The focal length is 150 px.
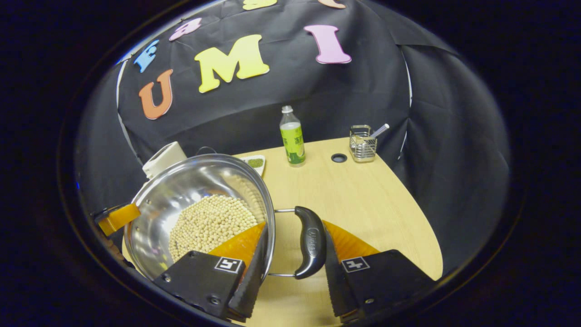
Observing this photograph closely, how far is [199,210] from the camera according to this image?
215 millimetres

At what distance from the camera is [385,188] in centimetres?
33.0

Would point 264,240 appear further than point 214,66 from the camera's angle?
No

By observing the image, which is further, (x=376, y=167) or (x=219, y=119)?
(x=219, y=119)

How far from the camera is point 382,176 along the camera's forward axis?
0.369 meters

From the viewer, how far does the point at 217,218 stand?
19.8 cm

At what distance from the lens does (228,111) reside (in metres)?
0.610

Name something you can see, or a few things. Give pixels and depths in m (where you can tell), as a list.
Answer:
- wire holder [363, 143]
- bottle [292, 136]: 0.415 m

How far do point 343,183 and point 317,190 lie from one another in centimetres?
8.0

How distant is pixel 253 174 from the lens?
17.8cm

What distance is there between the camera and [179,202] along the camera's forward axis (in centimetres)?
22.1

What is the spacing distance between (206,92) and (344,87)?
0.666 metres

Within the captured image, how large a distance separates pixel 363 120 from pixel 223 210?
76.4 centimetres

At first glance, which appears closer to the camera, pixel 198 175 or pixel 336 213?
pixel 198 175

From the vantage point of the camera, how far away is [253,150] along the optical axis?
29.30 inches

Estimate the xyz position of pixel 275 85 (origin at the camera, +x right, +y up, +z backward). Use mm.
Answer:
(-71, 416, -555)

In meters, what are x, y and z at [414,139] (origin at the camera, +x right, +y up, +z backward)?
(0.761, 0.192, -0.647)

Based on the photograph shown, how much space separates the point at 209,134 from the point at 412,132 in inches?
46.13
